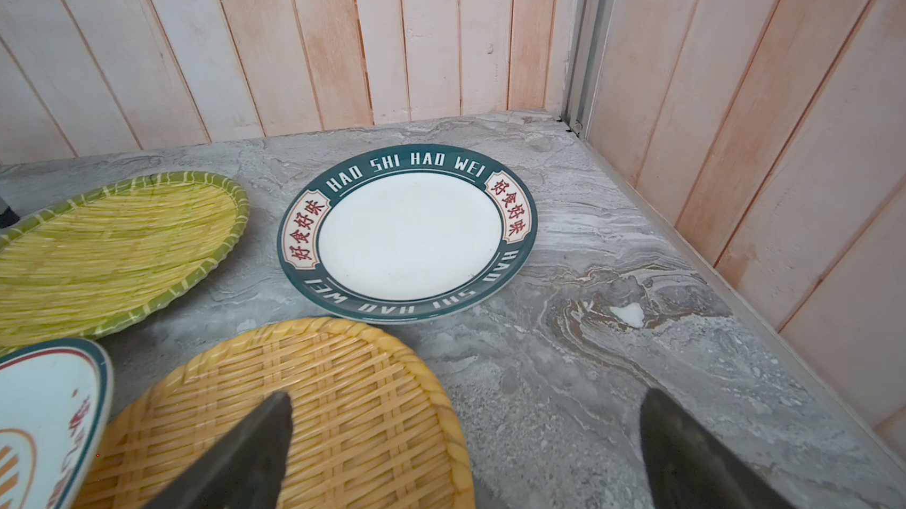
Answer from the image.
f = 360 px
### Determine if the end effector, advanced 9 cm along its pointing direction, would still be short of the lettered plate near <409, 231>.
yes

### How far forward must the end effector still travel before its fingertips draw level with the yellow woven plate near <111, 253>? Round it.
18 cm

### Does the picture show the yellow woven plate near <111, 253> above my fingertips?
yes

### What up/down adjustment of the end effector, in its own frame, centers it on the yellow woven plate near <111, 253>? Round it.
down 7 cm

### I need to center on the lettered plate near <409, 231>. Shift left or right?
left

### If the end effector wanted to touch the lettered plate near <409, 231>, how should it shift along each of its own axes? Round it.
left 6 cm; down 7 cm; forward 21 cm

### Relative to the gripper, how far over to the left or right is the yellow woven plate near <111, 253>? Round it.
left 29 cm

